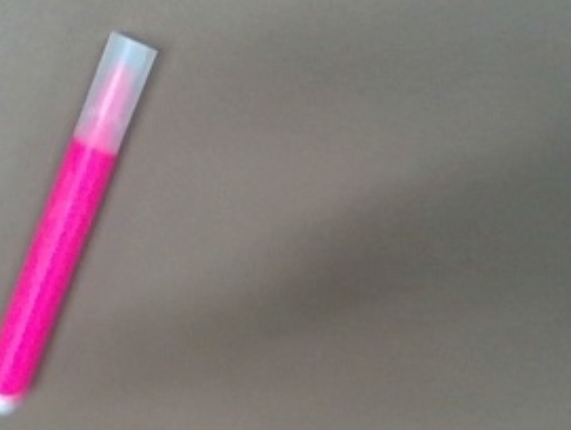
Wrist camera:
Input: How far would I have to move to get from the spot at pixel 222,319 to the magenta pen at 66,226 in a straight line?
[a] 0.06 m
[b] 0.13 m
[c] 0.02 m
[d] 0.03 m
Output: [a]
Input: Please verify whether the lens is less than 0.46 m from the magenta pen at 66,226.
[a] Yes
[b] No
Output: [a]
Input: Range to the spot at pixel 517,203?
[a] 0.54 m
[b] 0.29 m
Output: [b]
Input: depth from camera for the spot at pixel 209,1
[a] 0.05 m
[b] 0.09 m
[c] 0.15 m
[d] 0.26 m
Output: [d]
